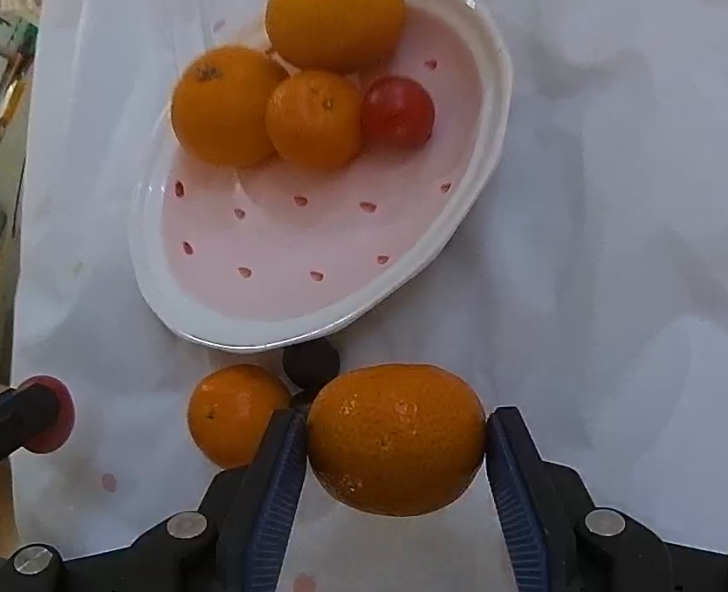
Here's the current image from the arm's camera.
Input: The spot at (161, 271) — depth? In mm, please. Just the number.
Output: 246
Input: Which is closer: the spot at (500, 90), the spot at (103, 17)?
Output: spot at (500, 90)
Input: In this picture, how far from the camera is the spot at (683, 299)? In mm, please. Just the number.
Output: 149
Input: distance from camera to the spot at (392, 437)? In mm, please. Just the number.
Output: 109
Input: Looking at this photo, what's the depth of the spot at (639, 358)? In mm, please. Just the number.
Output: 152
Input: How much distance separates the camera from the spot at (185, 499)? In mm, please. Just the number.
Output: 221
